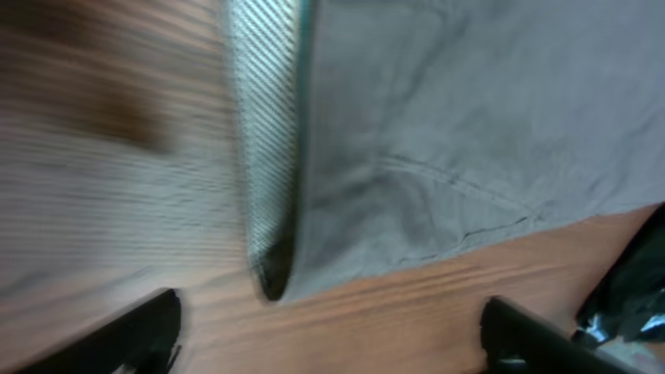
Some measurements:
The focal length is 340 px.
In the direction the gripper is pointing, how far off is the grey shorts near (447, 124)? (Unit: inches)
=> About 3.4 inches.
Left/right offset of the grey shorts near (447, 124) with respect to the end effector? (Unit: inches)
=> For the grey shorts near (447, 124): 2.1 inches to the right.
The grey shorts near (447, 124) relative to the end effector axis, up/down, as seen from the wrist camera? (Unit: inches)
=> That's 1.2 inches up, gripper frame.
